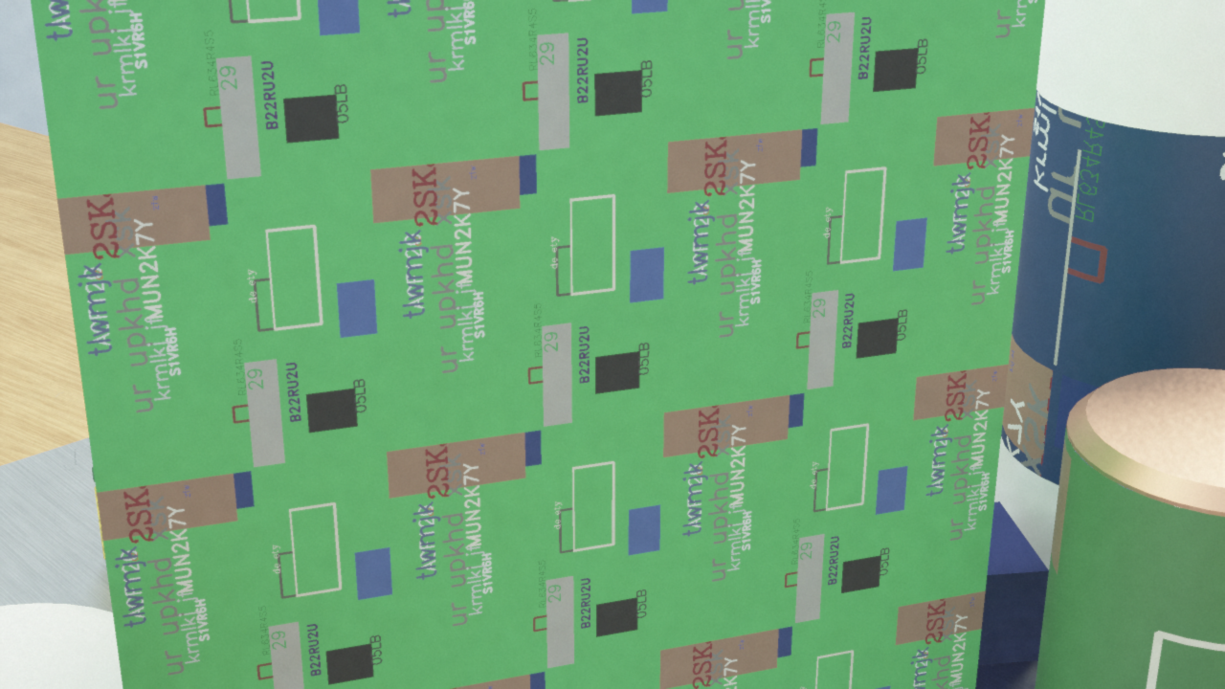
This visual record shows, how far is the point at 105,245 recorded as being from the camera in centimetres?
32.5

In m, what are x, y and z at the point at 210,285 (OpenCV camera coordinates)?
(-0.079, -0.012, 0.334)

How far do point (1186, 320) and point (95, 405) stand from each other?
0.998 ft

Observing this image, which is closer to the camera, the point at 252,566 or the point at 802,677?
the point at 252,566

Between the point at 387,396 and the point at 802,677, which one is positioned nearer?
the point at 387,396

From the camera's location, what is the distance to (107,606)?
0.533 m

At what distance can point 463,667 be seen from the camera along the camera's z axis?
38.7cm

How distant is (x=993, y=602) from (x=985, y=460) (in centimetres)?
9.9

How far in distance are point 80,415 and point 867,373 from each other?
37.7cm

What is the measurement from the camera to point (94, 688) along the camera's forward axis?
48.5 cm

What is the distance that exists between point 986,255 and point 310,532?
163 mm

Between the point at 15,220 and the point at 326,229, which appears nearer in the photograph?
the point at 326,229

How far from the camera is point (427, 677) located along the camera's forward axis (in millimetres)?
385

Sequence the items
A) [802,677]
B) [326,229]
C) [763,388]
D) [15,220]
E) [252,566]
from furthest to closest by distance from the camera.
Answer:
[15,220] → [802,677] → [763,388] → [252,566] → [326,229]

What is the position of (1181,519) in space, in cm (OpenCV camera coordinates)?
(12.5, 3.8, 37.6)

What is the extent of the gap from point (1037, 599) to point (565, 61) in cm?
24.5

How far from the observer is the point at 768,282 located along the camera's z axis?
0.373 metres

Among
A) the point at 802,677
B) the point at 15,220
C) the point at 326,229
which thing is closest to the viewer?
the point at 326,229

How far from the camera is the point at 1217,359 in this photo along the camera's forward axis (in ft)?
1.605

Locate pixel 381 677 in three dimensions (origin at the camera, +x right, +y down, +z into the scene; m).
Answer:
(-0.052, 0.074, 0.381)

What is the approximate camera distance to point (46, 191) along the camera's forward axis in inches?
35.88

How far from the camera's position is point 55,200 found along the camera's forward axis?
0.898 metres

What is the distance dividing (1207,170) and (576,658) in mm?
221
